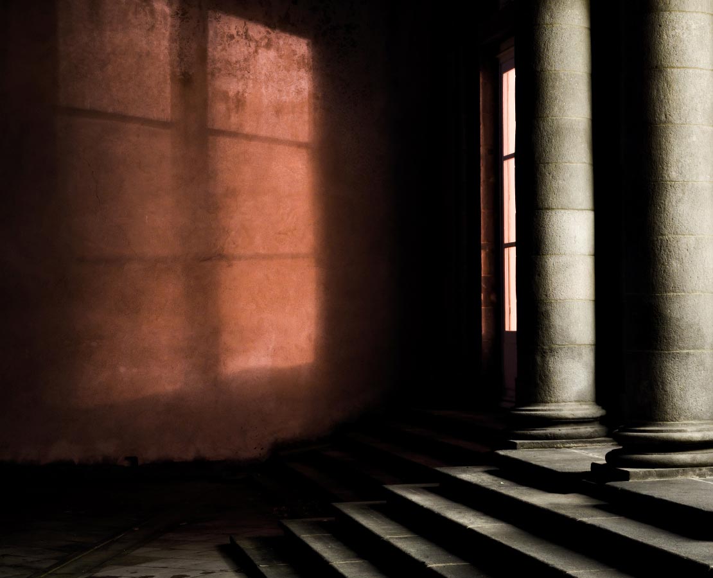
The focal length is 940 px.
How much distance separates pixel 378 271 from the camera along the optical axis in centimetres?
1012

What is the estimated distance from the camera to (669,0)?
5.01 meters

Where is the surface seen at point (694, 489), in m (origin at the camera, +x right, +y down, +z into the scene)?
(1.61, 0.96, 4.49)

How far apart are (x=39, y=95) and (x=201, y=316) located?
105 inches

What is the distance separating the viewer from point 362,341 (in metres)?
10.0

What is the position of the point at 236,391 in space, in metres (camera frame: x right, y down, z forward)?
(-1.23, 1.05, 9.66)

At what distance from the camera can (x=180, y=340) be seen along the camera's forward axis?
9484 mm

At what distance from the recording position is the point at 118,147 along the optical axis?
30.7 feet

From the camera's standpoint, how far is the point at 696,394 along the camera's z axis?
4.96 meters

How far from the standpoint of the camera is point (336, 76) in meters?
10.0

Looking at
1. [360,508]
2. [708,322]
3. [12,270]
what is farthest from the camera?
[12,270]

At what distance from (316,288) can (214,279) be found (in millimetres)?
1074

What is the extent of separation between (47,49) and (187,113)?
57.9 inches

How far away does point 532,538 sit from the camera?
461cm

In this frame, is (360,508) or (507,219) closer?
(360,508)

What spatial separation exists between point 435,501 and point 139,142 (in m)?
5.37

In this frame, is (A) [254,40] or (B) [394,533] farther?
(A) [254,40]

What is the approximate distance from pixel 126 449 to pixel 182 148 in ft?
10.0

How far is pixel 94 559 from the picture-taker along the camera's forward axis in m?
6.24

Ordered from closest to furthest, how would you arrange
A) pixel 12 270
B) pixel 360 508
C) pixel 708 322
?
1. pixel 708 322
2. pixel 360 508
3. pixel 12 270

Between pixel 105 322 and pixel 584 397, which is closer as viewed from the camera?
pixel 584 397

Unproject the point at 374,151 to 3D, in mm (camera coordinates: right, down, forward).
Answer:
(190, -1471, 10117)

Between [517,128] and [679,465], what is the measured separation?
2.79 meters
